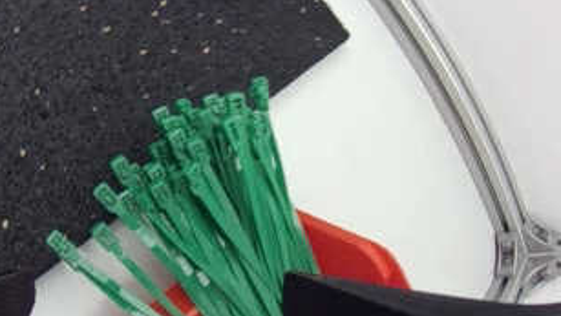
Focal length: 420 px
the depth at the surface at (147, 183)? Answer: Approx. 7.5 inches
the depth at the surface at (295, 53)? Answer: Approx. 13.6 inches
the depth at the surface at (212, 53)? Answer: Approx. 12.0 inches
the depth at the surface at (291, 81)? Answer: Approx. 13.3 inches
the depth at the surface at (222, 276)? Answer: Approx. 8.2 inches
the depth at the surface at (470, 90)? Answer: Approx. 17.6 inches
